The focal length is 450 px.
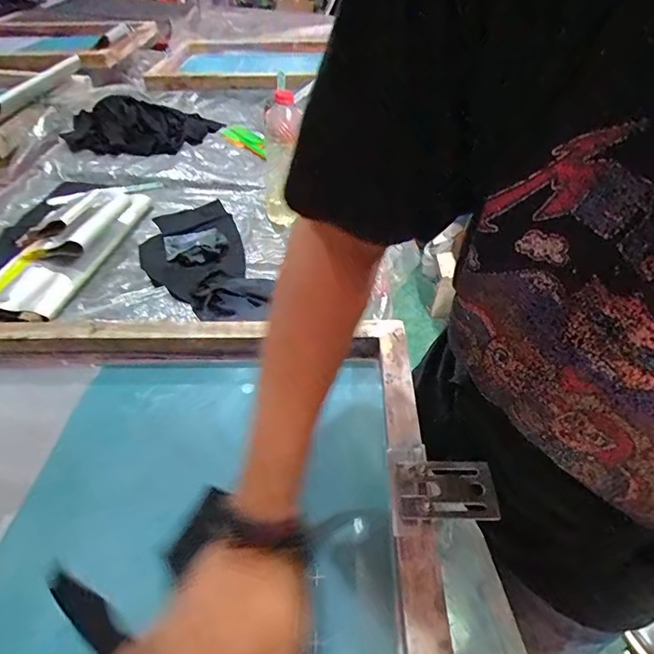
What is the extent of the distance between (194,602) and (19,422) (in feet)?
1.052

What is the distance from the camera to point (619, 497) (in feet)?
0.964

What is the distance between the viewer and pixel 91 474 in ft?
1.548

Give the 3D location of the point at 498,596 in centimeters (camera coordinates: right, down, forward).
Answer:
(15.5, 24.3, 40.4)

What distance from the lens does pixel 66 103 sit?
1168 mm

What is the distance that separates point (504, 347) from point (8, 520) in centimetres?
46.7

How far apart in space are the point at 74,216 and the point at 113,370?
0.336 m

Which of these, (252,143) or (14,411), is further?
(252,143)

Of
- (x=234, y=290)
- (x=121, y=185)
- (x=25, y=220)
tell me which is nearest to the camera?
(x=234, y=290)

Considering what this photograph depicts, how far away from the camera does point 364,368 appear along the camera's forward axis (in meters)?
0.543

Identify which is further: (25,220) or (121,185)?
(121,185)

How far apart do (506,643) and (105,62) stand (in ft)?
5.430

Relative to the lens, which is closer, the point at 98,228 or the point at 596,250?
the point at 596,250

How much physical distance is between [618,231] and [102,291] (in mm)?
691

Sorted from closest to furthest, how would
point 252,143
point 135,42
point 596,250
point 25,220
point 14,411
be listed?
point 596,250 < point 14,411 < point 25,220 < point 252,143 < point 135,42

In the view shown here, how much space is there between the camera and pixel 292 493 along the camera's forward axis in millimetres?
362

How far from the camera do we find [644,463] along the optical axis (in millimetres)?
254

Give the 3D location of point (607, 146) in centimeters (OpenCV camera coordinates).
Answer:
(11.1, -7.2, 17.8)

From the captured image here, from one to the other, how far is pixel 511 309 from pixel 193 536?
1.070 ft

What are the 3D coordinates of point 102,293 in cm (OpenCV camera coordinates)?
(-34.6, -5.1, 69.1)

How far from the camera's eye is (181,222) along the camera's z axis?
0.858 metres

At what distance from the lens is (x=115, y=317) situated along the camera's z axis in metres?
0.654

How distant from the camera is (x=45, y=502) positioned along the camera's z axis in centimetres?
44.1
